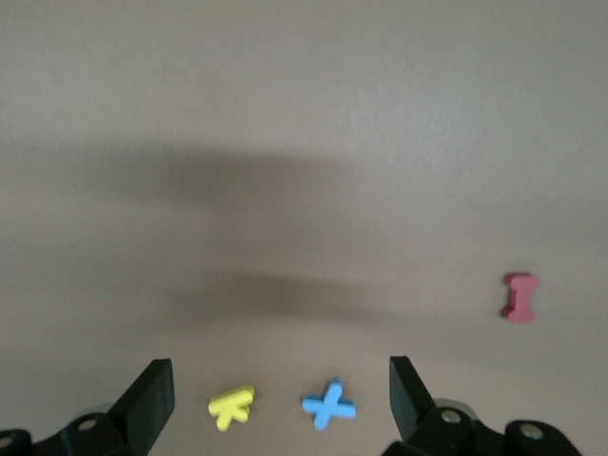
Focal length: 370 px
If you stretched a string from point (x=485, y=131) straight to the dark red letter near (x=520, y=297), how long would it be in cm? Roughly is fine. Answer: 11 centimeters.
Could you check if the dark red letter near (x=520, y=297) is closer to the camera than 40 centimeters? Answer yes or no. Answer: Yes.
Looking at this photo, what's the depth of point (x=538, y=317) in cm? Roughly is fine. Answer: 25 centimeters.
Which one is more distant from the lens: point (x=543, y=412) or point (x=83, y=98)? Answer: Point (x=543, y=412).
how far point (x=516, y=329) from point (x=255, y=287)
In cm, please. Roughly is fine. Answer: 18 centimeters.
In the actual world, point (x=83, y=98) is how far from point (x=538, y=317) in cm? Roughly is fine. Answer: 33 centimeters.
I want to know how far point (x=485, y=131) is from the camera. In cm, please. Roughly is fine. Answer: 22 centimeters.
